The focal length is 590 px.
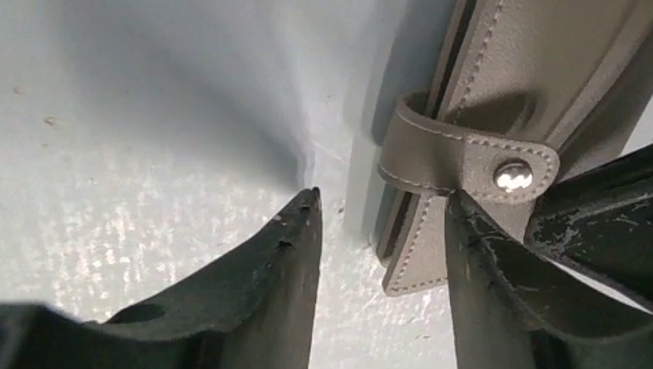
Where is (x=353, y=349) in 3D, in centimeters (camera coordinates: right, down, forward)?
(1.0, 5.8, 21.2)

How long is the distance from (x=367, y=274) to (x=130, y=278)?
0.233 feet

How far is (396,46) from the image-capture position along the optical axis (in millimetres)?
137

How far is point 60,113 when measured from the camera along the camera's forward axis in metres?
0.119

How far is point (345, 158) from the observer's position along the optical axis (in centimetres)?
15.4

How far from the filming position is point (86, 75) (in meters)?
0.115

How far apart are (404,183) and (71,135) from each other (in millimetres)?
75

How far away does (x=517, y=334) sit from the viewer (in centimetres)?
6.7

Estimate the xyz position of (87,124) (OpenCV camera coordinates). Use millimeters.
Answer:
(-47, -12, 122)

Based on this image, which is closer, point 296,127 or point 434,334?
point 296,127

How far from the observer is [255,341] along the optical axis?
7.9cm

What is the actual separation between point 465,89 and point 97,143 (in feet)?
0.263

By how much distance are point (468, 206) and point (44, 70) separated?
0.291 feet

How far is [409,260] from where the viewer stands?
0.168 m

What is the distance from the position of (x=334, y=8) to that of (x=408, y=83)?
0.031m

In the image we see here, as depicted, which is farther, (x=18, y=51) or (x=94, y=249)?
(x=94, y=249)

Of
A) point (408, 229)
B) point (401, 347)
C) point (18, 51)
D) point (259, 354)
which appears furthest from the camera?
point (401, 347)

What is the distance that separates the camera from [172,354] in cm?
5.1

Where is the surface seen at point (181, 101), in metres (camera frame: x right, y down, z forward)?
(-0.030, -0.018, 0.126)

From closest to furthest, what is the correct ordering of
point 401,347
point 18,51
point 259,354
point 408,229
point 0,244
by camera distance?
point 259,354 < point 18,51 < point 0,244 < point 408,229 < point 401,347

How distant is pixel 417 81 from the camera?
14.6 cm

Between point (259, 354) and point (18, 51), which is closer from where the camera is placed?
point (259, 354)

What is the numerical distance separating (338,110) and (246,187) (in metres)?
0.029
